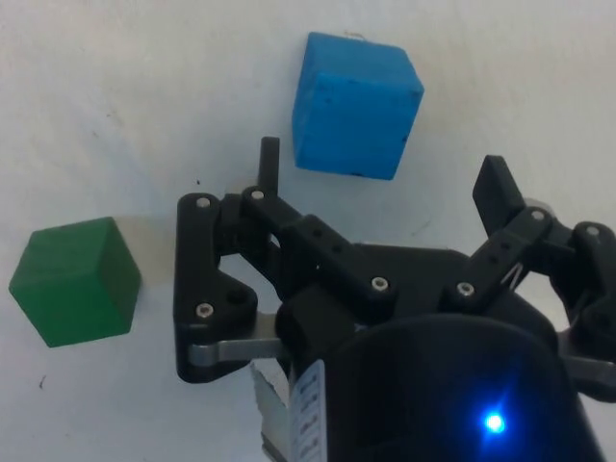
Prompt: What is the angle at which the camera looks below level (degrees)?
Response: 52

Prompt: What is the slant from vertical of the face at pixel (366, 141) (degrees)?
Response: 88

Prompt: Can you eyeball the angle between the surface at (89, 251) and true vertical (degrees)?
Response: 2

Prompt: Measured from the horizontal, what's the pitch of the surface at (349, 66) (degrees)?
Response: 89

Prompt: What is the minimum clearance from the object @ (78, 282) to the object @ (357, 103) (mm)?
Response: 123

